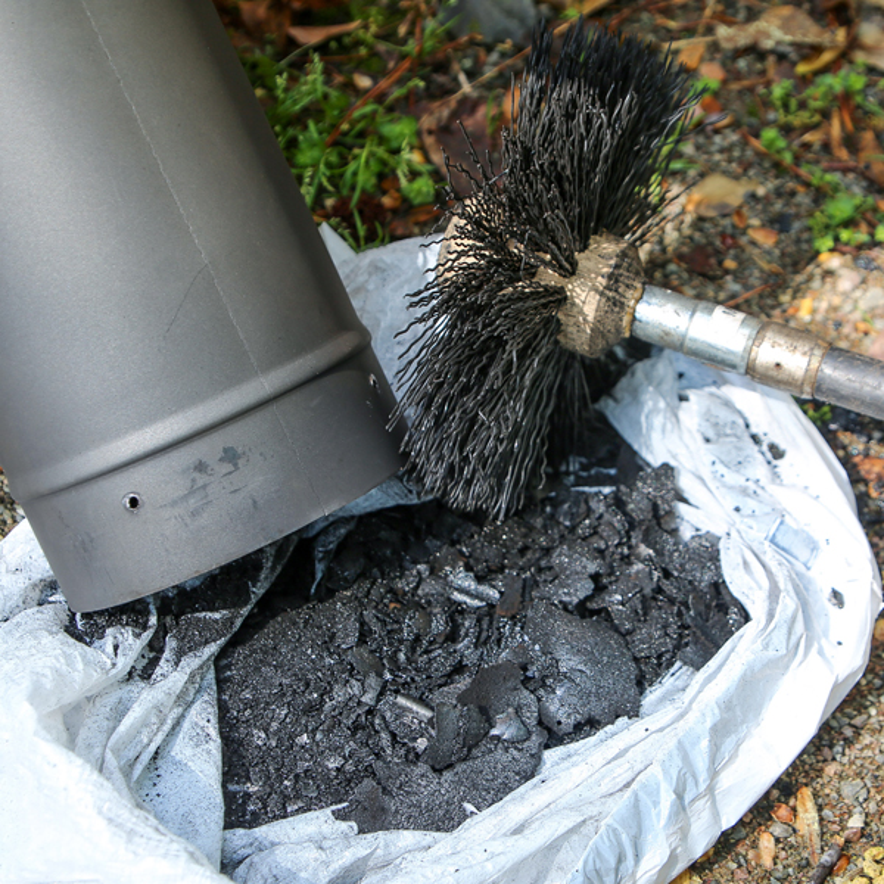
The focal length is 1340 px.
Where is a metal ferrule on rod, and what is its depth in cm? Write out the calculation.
Location: (696, 329)
Edges: (635, 308), (752, 346)
Apparent size = sqrt((752 - 635)**2 + (346 - 308)**2) = 123 px
True size ~ 3.9 cm
Distance from the camera = focal length * true size / apparent size = 1340 * 3.9 / 123 = 42.5 cm
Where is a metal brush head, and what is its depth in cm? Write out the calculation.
Location: (528, 233)
Edges: (444, 498), (625, 39)
Apparent size = sqrt((625 - 444)**2 + (498 - 39)**2) = 493 px
True size ~ 15.7 cm
Distance from the camera = focal length * true size / apparent size = 1340 * 15.7 / 493 = 42.7 cm
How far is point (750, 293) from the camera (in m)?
0.513
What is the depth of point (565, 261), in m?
0.427
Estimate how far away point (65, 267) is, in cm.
38.0
